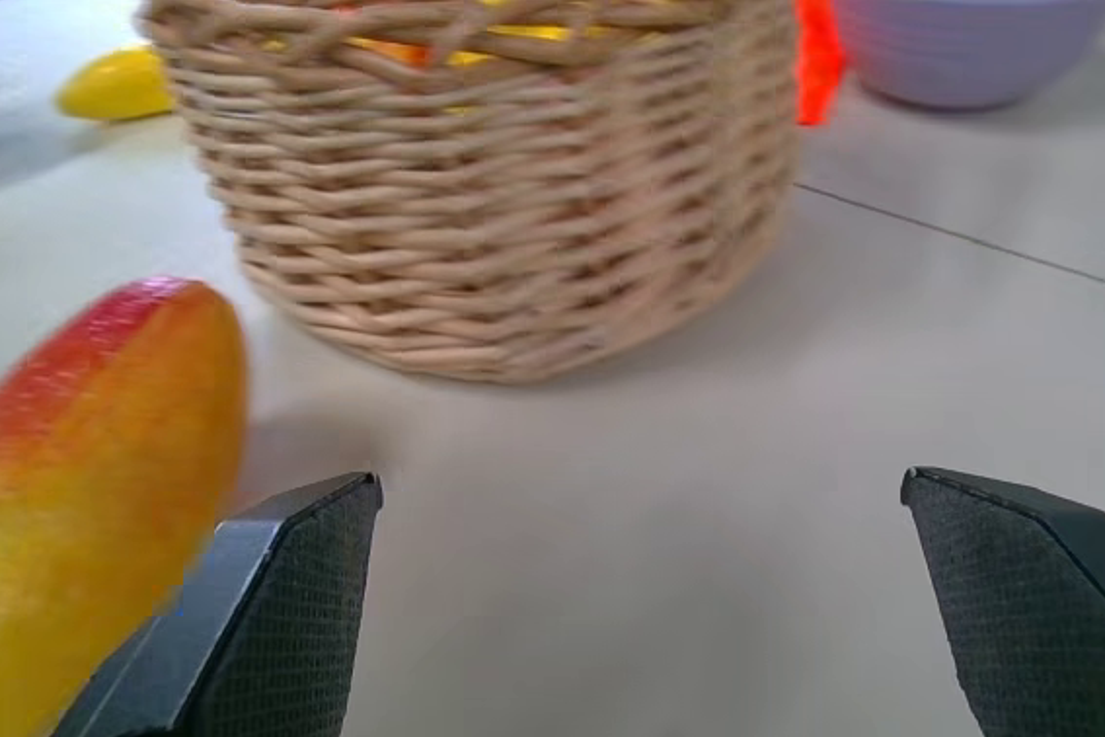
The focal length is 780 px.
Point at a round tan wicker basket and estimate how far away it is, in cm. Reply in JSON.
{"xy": [494, 209], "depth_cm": 18.8}
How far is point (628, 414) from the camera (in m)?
0.222
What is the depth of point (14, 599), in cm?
13.7
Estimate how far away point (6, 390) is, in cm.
16.0
